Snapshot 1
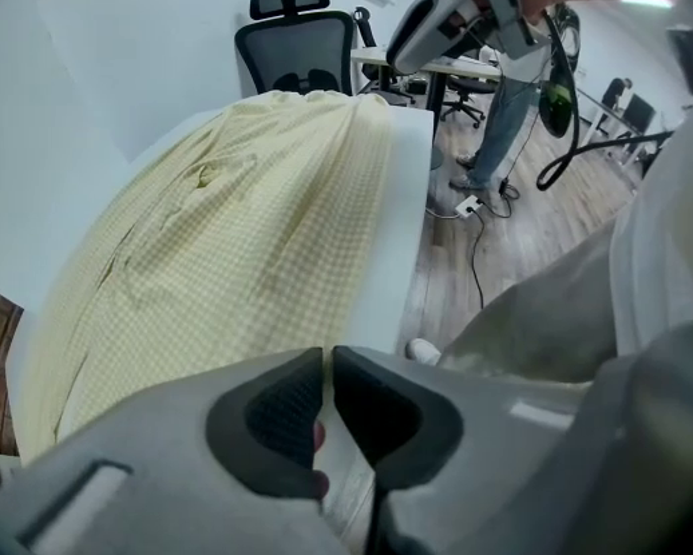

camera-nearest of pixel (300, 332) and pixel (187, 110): Pixel (300, 332)
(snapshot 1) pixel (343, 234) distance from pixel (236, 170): 14.5 cm
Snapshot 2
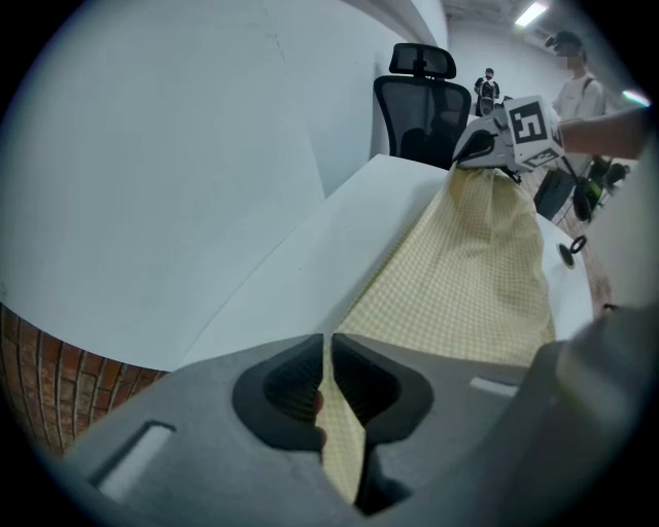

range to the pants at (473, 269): 15.3 cm
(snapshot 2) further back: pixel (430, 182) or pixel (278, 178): Pixel (430, 182)
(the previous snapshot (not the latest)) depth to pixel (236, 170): 17.9 cm
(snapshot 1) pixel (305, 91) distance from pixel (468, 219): 112.7 cm
